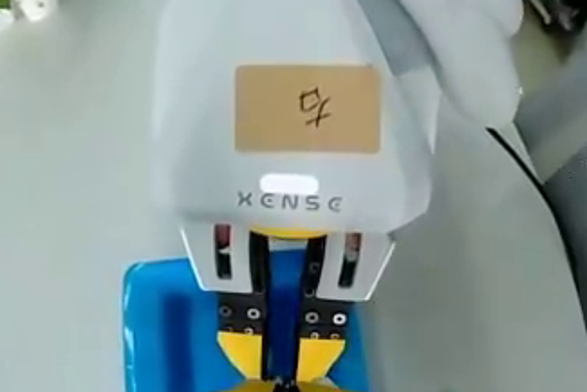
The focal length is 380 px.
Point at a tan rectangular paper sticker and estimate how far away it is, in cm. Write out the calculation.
Pixel: (295, 109)
Opposite edges: (235, 109), (380, 109)
Size in the image = 380 − 235 = 145 px
Real size ≈ 2.5 cm
Depth = focal length × real size ÷ size in the image = 380 × 2.5 ÷ 145 = 6.6 cm
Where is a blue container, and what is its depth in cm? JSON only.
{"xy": [177, 367], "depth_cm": 21.6}
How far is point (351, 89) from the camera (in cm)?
6.2
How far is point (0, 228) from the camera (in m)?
0.25
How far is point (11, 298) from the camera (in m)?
0.23
